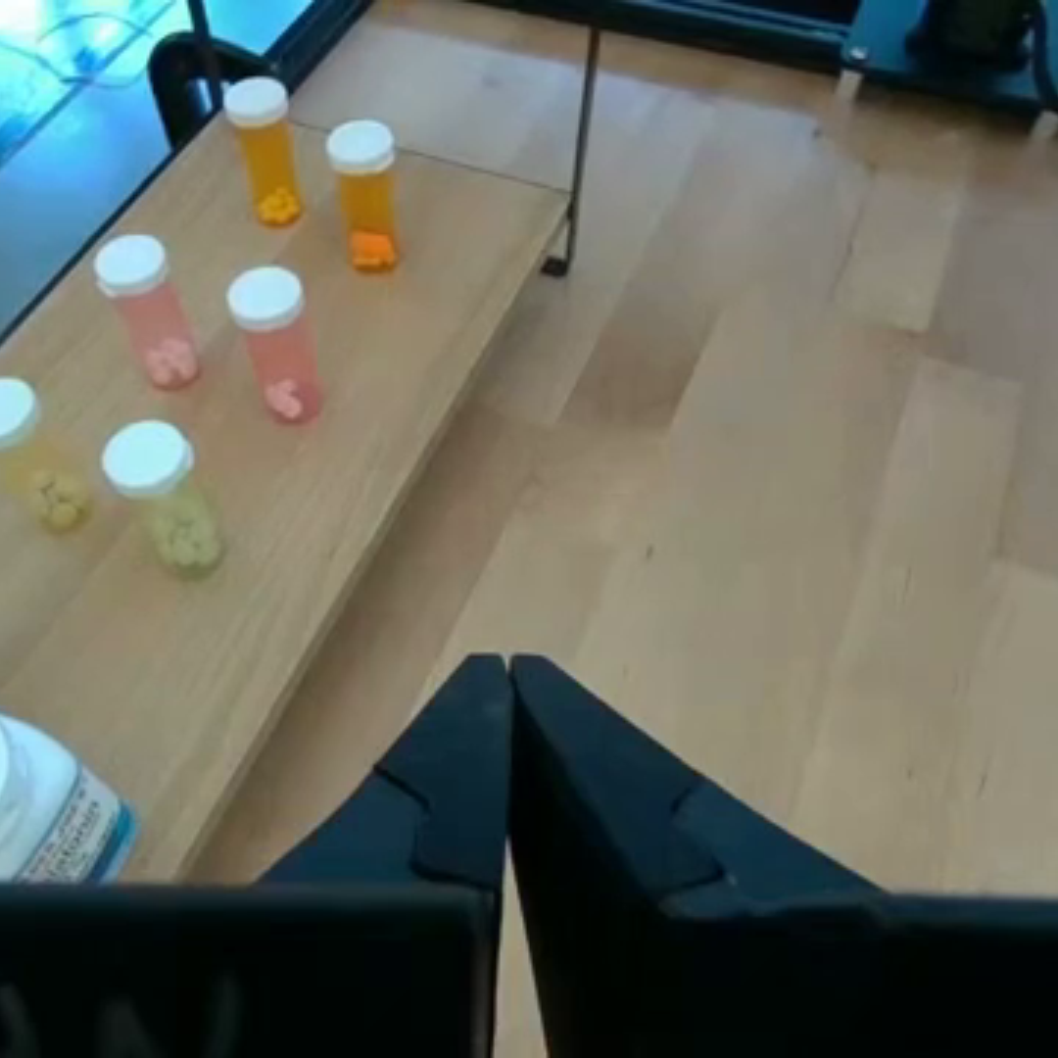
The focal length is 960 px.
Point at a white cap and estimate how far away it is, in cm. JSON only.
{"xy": [148, 451], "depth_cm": 31.1}
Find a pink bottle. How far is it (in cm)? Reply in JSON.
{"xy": [133, 263], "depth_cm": 35.7}
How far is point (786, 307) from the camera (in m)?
0.484
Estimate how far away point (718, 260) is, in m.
0.505
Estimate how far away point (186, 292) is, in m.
0.436
